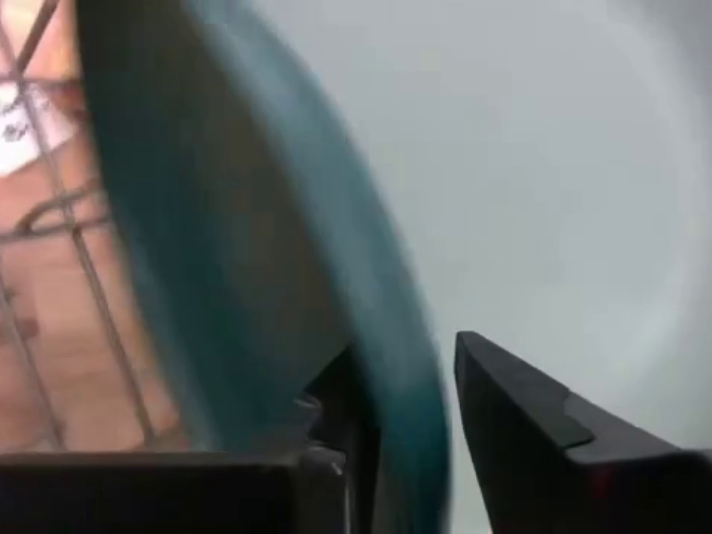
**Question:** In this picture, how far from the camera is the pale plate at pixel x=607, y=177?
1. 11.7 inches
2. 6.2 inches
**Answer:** 2. 6.2 inches

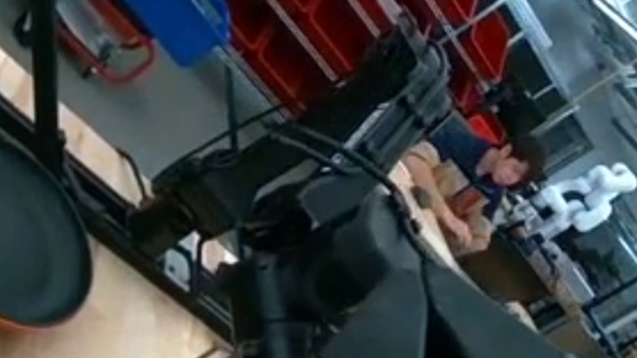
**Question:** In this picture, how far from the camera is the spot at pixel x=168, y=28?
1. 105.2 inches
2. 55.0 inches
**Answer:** 1. 105.2 inches

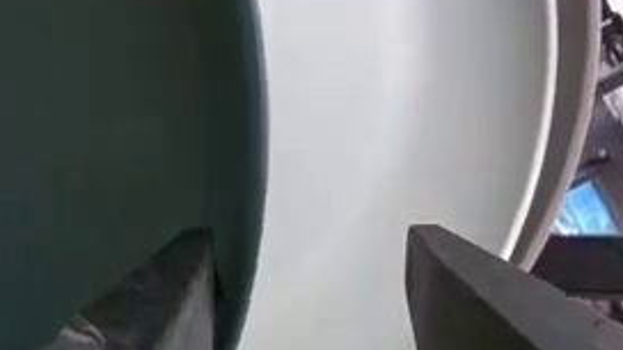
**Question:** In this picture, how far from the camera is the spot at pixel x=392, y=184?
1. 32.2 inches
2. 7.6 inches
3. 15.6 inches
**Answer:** 2. 7.6 inches

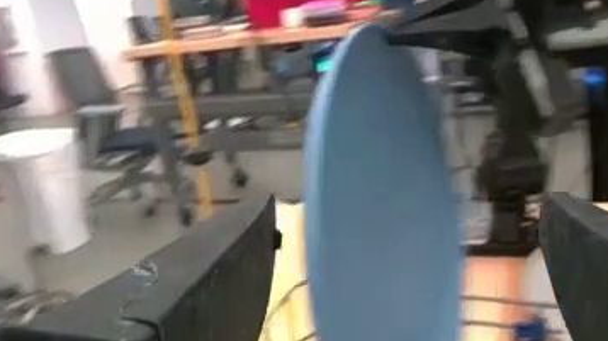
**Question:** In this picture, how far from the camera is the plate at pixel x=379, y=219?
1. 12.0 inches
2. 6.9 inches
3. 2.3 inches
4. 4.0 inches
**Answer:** 1. 12.0 inches

